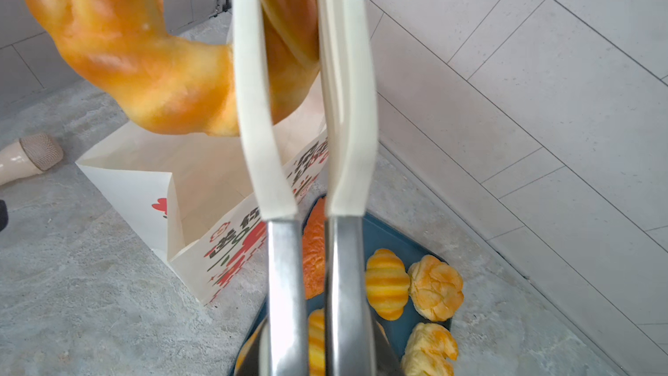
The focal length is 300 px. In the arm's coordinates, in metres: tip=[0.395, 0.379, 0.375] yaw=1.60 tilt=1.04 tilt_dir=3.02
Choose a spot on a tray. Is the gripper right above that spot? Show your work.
Tray: pixel (379, 235)
Going straight down, the gripper lands at: (308, 330)
Error right in the picture ≈ 0.207 m
Error up in the picture ≈ 0.154 m
Picture right, in the arm's axes = (cos(yaw), sin(yaw)) = (cos(1.60), sin(1.60)) = (-0.029, 1.000)
Picture up, in the arm's axes = (-sin(yaw), cos(yaw)) = (-1.000, -0.029)
Move = error right · picture right + error up · picture up = 0.207 · (-0.029, 1.000) + 0.154 · (-1.000, -0.029) = (-0.160, 0.203) m
Goal = tip + move = (0.395, 0.379) + (-0.160, 0.203) = (0.235, 0.582) m
Length of the move = √((-0.160)² + 0.203²) = 0.258 m
Lined up (within 0.02 m)? 0.258 ≥ 0.02, so no
